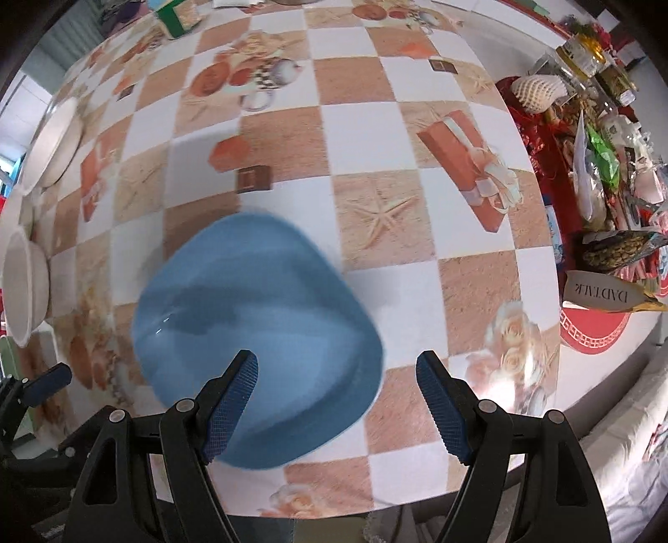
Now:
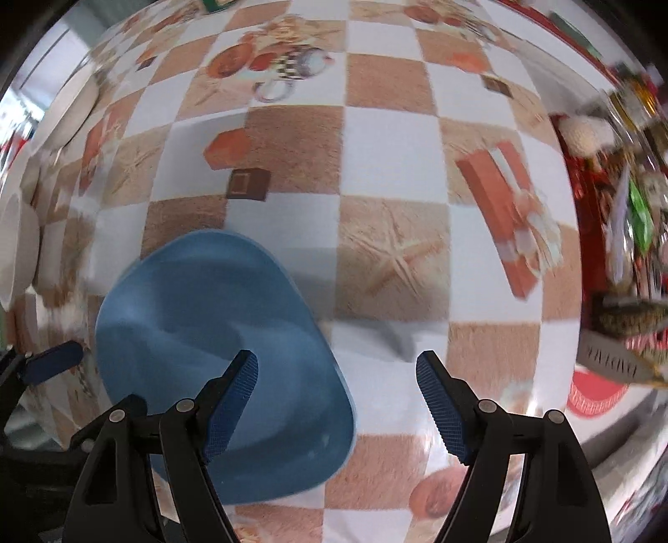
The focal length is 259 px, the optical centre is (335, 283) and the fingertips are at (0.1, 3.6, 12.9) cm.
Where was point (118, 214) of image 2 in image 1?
[134, 226]
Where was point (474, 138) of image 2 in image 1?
[430, 113]
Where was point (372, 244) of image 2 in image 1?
[363, 208]
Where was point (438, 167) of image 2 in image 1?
[404, 141]
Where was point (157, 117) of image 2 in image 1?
[153, 137]
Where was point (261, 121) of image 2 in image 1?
[253, 127]
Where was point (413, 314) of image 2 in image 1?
[407, 257]
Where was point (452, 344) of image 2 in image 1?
[443, 277]
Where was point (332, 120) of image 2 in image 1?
[312, 118]
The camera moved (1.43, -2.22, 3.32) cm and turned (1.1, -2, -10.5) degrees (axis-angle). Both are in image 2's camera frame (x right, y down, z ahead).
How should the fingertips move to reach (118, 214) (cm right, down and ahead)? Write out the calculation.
Same point in image 1: (134, 226)
Lens distortion: too large to triangulate
Depth ~ 15.1 cm
Right of the camera ~ -17.9 cm
Down from the camera ~ -5.7 cm
Offset = (right, down, depth) - fingertips = (-17.9, -5.7, 15.1) - (0.1, 3.6, 12.9) = (-18.0, -9.3, 2.2) cm
Would the fingertips close on that exact spot? no
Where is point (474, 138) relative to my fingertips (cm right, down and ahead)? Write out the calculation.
Same point in image 1: (430, 113)
Lens distortion: too large to triangulate
Depth ~ 14.2 cm
Right of the camera ~ 9.9 cm
Down from the camera ~ -10.3 cm
Offset = (right, down, depth) - fingertips = (9.9, -10.3, 14.2) - (0.1, 3.6, 12.9) = (9.8, -13.9, 1.3) cm
Would the fingertips close on that exact spot? no
